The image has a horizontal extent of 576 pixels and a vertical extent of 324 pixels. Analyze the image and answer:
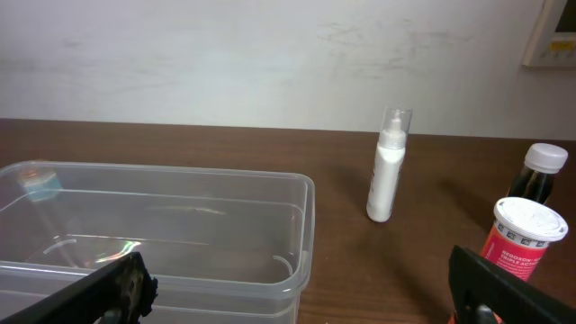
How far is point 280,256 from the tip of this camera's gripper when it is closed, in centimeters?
23.2

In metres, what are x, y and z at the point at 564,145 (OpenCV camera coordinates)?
(0.534, -0.030, 0.553)

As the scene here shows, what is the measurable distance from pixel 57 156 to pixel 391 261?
0.575 meters

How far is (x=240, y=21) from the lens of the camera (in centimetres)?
53.9

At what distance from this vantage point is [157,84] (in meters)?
0.621

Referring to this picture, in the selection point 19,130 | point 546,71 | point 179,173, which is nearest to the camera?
point 179,173

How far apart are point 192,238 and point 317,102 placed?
381 millimetres

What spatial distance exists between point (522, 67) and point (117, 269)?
2.209 ft

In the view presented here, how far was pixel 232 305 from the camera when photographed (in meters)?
0.188

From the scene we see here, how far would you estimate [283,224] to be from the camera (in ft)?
0.979

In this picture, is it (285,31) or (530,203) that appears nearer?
(530,203)

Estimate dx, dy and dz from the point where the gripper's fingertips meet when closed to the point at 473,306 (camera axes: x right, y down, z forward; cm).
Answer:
(5.0, 0.4, -1.8)

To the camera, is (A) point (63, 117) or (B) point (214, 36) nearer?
(B) point (214, 36)

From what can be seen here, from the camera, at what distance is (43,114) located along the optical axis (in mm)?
696

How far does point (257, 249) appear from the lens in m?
0.322

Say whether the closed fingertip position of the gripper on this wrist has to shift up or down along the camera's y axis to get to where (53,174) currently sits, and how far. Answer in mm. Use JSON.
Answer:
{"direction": "up", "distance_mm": 21}

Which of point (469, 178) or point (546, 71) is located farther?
point (546, 71)

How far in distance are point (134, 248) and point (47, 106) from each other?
0.579 meters

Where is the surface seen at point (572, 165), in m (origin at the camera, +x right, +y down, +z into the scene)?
(0.482, 0.007, 0.486)

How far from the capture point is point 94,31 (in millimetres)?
586

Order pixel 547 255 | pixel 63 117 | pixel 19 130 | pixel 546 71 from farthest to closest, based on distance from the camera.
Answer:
pixel 63 117 → pixel 19 130 → pixel 546 71 → pixel 547 255

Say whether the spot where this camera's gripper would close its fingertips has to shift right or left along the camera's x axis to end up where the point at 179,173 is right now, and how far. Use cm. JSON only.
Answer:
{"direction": "left", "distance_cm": 10.2}

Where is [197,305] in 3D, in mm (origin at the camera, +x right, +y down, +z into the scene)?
(-59, 98, 196)

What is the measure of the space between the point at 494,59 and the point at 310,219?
0.509m

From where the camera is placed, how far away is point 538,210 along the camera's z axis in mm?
170

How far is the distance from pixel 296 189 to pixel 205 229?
11.5 centimetres

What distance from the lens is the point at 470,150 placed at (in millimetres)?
534
